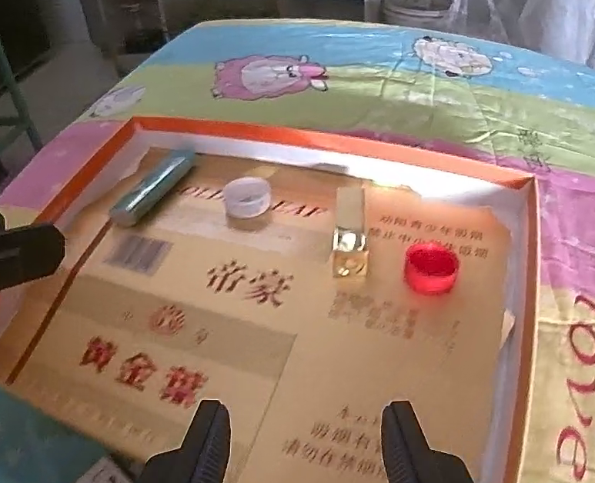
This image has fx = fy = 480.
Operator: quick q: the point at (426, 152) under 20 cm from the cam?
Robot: No
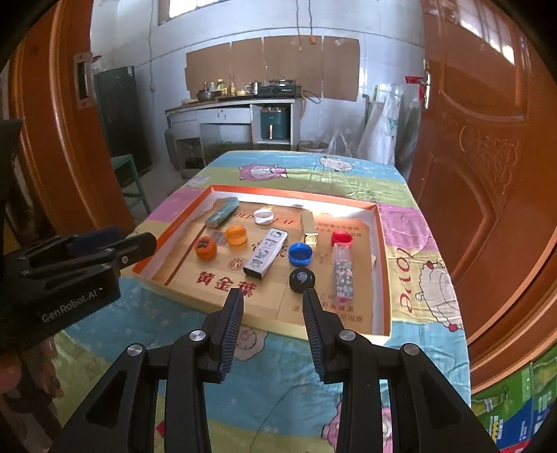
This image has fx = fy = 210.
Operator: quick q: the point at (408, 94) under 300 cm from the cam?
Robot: Yes
